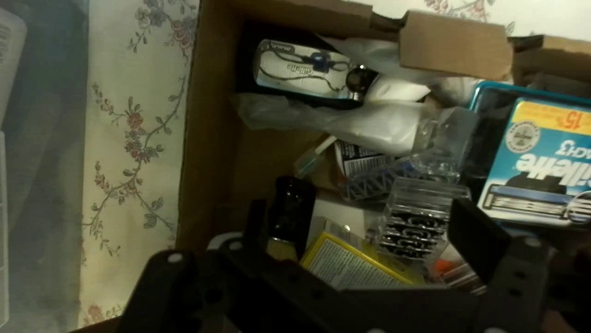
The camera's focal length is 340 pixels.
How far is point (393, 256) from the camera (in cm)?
25.4
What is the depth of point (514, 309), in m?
0.08
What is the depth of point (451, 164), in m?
0.23
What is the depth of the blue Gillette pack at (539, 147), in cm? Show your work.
Real size: about 8.5 cm
Edges: (532, 225), (544, 99)
Size in the image = sqrt((544 - 532)^2 + (225 - 99)^2) = 127 px
Depth = focal length * real size / size in the image = 340 * 8.5 / 127 = 22.8 cm
